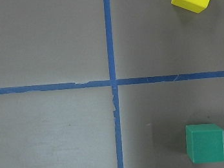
I'm checking: point (194, 106) further than 20 centimetres from the camera? (Y/N)
Y
How far apart are point (202, 68) and point (99, 100) in real space, point to point? (Unit: centimetres)
17.8
What distance is point (198, 162) from the camera at? (Unit: centimetres)
44.1
Estimate depth: point (202, 68). (Unit: centimetres)
48.1
What depth does the camera see point (172, 164) at? (Unit: centimetres)
49.5
